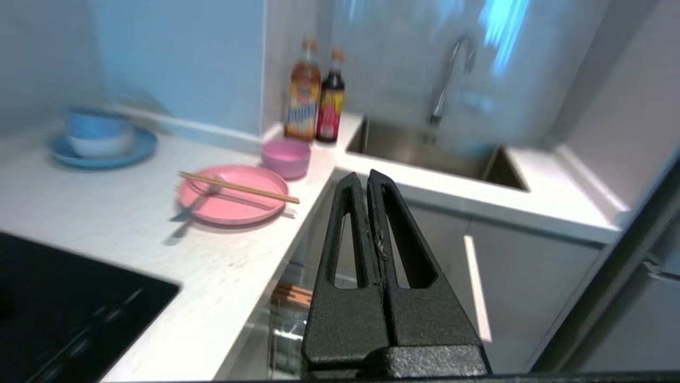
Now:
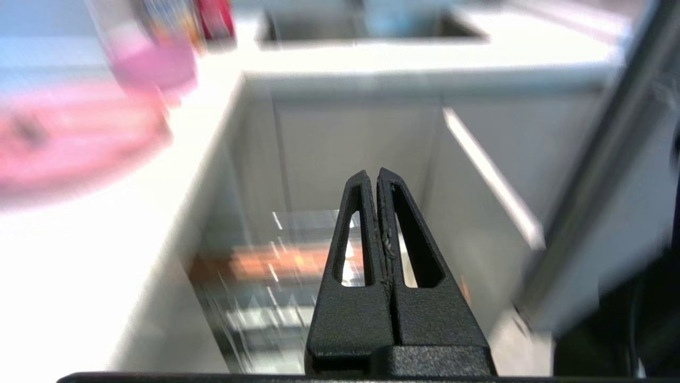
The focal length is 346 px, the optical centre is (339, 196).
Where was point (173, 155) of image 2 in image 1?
[286, 223]
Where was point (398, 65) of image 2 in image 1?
[448, 193]
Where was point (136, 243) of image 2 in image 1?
[260, 269]
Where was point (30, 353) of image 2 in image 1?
[215, 303]
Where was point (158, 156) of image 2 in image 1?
[279, 221]
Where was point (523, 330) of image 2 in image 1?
out of view
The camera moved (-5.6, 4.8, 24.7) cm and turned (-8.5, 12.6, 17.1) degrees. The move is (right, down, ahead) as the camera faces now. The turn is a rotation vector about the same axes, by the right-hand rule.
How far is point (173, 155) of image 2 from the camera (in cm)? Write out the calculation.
Match in image 1: (286, 223)
Lens distortion: small
Without the rotation = (286, 223) rotated by (8.5, -12.6, -17.1) degrees = (209, 199)
Shift in y = 199 − 155 = 44 px
Pixels from centre = 199 − 196 = 3 px
Depth = (focal length × move down − pixels from centre × move ahead) ÷ shift = (346 × 4.8 − 3 × 24.7) ÷ 44 = (1660.8 − 74.1) ÷ 44 = 1586.7 ÷ 44 = 36.1 cm
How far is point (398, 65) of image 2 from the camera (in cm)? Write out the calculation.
Match in image 1: (448, 193)
Lens distortion: small
Without the rotation = (448, 193) rotated by (8.5, -12.6, -17.1) degrees = (358, 123)
Shift in y = 123 − 65 = 58 px
Pixels from centre = 123 − 196 = -73 px
Depth = (focal length × move down − pixels from centre × move ahead) ÷ shift = (346 × 4.8 − (-73) × 24.7) ÷ 58 = (1660.8 − (-1803.1)) ÷ 58 = 3463.9 ÷ 58 = 59.7 cm
